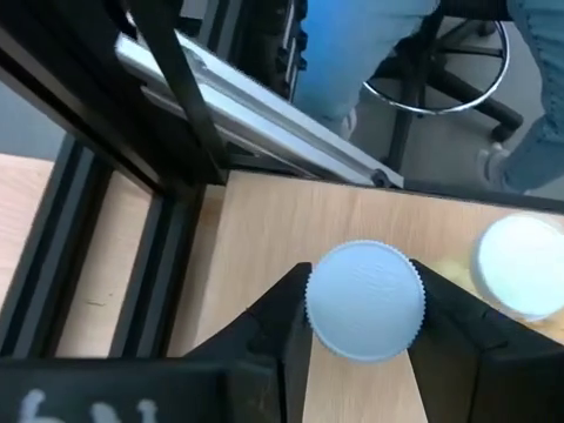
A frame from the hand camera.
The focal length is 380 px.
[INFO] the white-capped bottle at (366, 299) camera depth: 83 mm
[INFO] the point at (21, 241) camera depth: 207 mm
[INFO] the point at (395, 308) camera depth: 82 mm
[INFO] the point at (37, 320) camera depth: 174 mm
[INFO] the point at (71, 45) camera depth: 104 mm
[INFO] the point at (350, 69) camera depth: 442 mm
